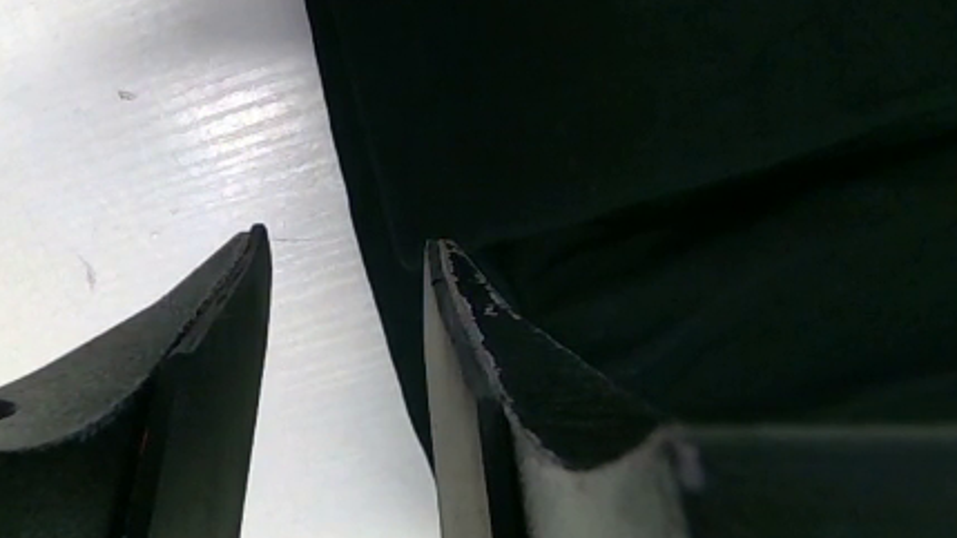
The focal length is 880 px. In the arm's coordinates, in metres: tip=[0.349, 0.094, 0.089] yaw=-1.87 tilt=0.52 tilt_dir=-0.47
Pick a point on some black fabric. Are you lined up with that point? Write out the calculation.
Black fabric: at (688, 1)
Going straight down, the gripper lands at: (331, 113)
Offset right in the picture ≈ 0.082 m
Offset up in the picture ≈ 0.030 m
Picture right, in the arm's axes = (cos(yaw), sin(yaw)) = (cos(-1.87), sin(-1.87)) = (-0.295, -0.956)
Picture up, in the arm's axes = (-sin(yaw), cos(yaw)) = (0.956, -0.295)
Move = offset right × picture right + offset up × picture up = 0.082 × (-0.295, -0.956) + 0.030 × (0.956, -0.295) = (0.004, -0.087) m
Target = tip + move = (0.349, 0.094) + (0.004, -0.087) = (0.353, 0.007) m
Distance to move = √(0.004² + (-0.087)²) = 0.087 m
Lined up (within 0.02 m)? 0.087 ≥ 0.02, so no
